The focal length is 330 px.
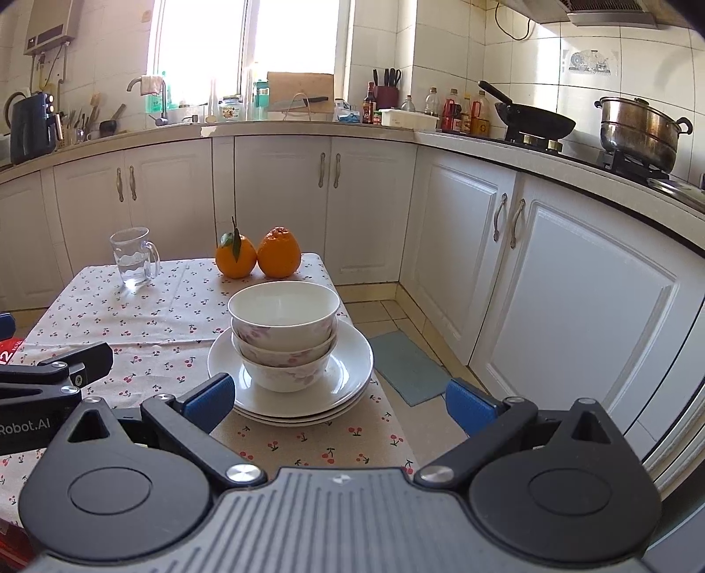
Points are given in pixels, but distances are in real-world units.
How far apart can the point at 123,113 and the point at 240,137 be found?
2.781 ft

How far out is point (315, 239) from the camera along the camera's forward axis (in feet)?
4.524

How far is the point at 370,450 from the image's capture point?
0.297 metres

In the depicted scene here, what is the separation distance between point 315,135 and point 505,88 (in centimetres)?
99.9

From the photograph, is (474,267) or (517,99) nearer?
(474,267)

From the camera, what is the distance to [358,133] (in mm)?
1146

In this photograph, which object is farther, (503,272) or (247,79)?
(247,79)

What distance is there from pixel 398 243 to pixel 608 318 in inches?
41.40

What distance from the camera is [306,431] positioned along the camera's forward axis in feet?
1.022

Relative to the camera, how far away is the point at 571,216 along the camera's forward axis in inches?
23.44

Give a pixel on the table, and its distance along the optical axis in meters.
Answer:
(154, 309), 0.475 meters

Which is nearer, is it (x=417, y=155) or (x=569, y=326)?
(x=569, y=326)

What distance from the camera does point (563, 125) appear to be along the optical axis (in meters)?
0.786

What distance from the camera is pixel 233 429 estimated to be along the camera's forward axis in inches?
11.99

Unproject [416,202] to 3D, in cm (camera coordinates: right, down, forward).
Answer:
(31.8, -43.3, 133.7)

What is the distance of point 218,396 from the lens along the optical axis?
0.377 feet

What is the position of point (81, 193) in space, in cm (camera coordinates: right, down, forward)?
(-107.2, -45.0, 97.5)

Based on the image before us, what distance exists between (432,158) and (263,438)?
117.9 centimetres
